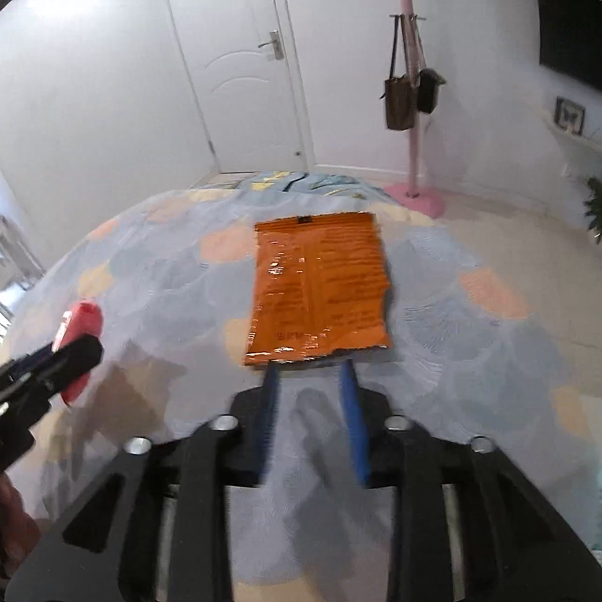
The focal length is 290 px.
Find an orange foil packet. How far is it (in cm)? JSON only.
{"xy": [321, 277], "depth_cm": 16.6}
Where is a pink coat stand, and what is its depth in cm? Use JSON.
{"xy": [426, 201], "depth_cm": 137.2}
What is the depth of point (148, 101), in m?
1.259
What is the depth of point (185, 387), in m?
0.144
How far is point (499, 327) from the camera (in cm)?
13.7
